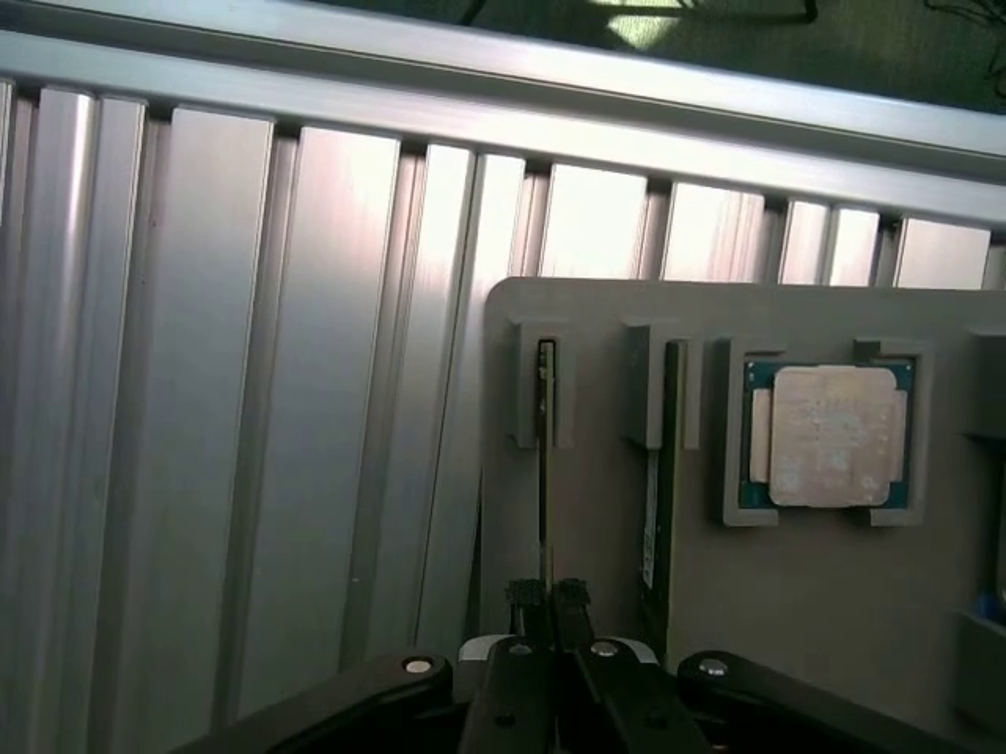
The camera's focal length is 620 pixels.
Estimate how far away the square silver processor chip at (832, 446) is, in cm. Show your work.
Actual size ≈ 4.3 cm
Opposite edges: (830, 506), (836, 366)
Size in pixels = sqrt((836 - 830)^2 + (506 - 366)^2) = 140 px
Depth = focal length * actual size / size in pixels = 620 * 4.3 / 140 = 19.0 cm
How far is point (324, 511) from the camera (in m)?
0.201
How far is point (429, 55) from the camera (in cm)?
19.5
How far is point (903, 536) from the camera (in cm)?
20.4
